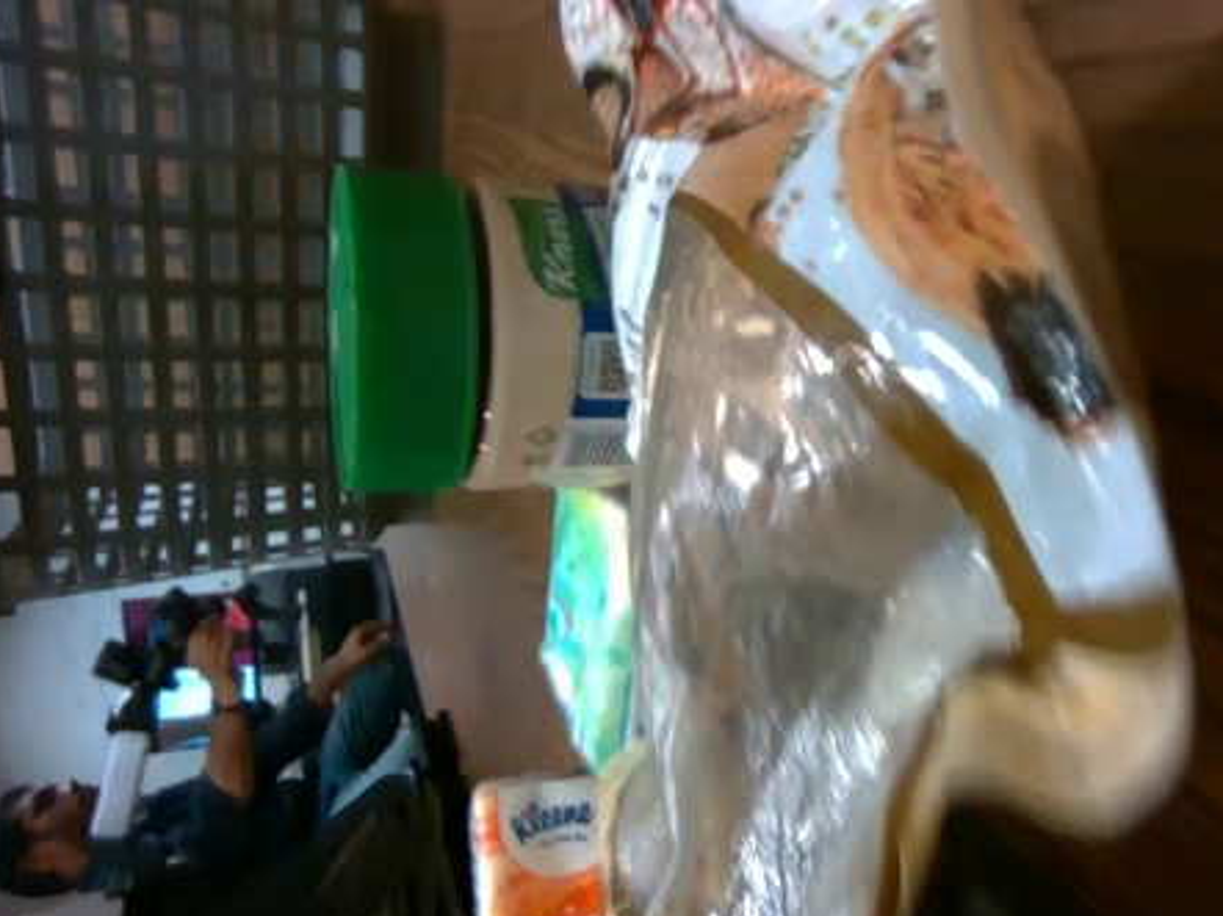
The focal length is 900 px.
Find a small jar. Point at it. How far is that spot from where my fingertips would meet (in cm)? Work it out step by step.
Where the fingertips would meet: at (665, 824), depth ≈ 9.5 cm
Small jar: at (482, 397), depth ≈ 17.6 cm
Forward = object depth - fingertip depth = 17.6 - 9.5 = 8.1 cm
Right of the fingertips ≈ -3.6 cm
Down from the fingertips ≈ -5.4 cm
Straight-line distance = √(forward² + right² + down²) = √(8.1² + (-3.6)² + (-5.4)²) = 10.4 cm
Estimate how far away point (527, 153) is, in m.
0.356
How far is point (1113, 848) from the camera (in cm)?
11.4
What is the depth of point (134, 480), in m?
0.522
